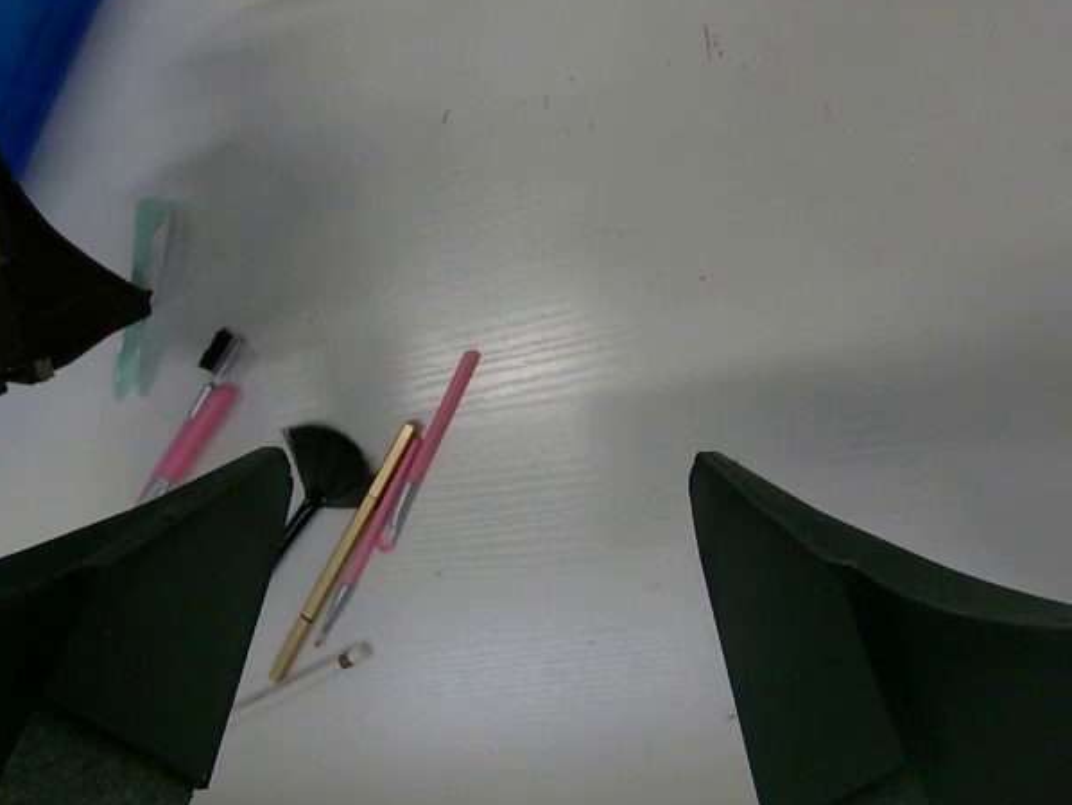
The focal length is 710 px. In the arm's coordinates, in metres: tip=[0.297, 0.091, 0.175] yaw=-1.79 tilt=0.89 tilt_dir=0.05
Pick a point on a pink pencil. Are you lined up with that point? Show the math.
Pink pencil: at (459, 380)
Where the gripper would land if it went straight down: (618, 413)
Error right in the picture ≈ -0.071 m
Error up in the picture ≈ 0.013 m
Picture right, in the arm's axes = (cos(yaw), sin(yaw)) = (cos(-1.79), sin(-1.79)) = (-0.217, -0.976)
Picture up, in the arm's axes = (-sin(yaw), cos(yaw)) = (0.976, -0.217)
Move = error right × picture right + error up × picture up = -0.071 × (-0.217, -0.976) + 0.013 × (0.976, -0.217) = (0.028, 0.066) m
New position = tip + move = (0.297, 0.091) + (0.028, 0.066) = (0.325, 0.157) m
Length of the move = √(0.028² + 0.066²) = 0.072 m
Lined up (within 0.02 m)? 0.072 ≥ 0.02, so no
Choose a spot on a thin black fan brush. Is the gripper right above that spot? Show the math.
Thin black fan brush: at (332, 467)
Where the gripper would land if it went straight down: (618, 413)
Error right in the picture ≈ -0.135 m
Error up in the picture ≈ -0.029 m
Picture right, in the arm's axes = (cos(yaw), sin(yaw)) = (cos(-1.79), sin(-1.79)) = (-0.217, -0.976)
Picture up, in the arm's axes = (-sin(yaw), cos(yaw)) = (0.976, -0.217)
Move = error right × picture right + error up × picture up = -0.135 × (-0.217, -0.976) + (-0.029) × (0.976, -0.217) = (0.001, 0.138) m
New position = tip + move = (0.297, 0.091) + (0.001, 0.138) = (0.298, 0.229) m
Length of the move = √(0.001² + 0.138²) = 0.138 m
Lined up (within 0.02 m)? 0.138 ≥ 0.02, so no
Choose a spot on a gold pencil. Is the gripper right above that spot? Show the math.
Gold pencil: at (296, 637)
Where the gripper would land if it went straight down: (618, 413)
Error right in the picture ≈ -0.158 m
Error up in the picture ≈ -0.116 m
Picture right, in the arm's axes = (cos(yaw), sin(yaw)) = (cos(-1.79), sin(-1.79)) = (-0.217, -0.976)
Picture up, in the arm's axes = (-sin(yaw), cos(yaw)) = (0.976, -0.217)
Move = error right × picture right + error up × picture up = -0.158 × (-0.217, -0.976) + (-0.116) × (0.976, -0.217) = (-0.079, 0.179) m
New position = tip + move = (0.297, 0.091) + (-0.079, 0.179) = (0.218, 0.270) m
Length of the move = √((-0.079)² + 0.179²) = 0.196 m
Lined up (within 0.02 m)? 0.196 ≥ 0.02, so no
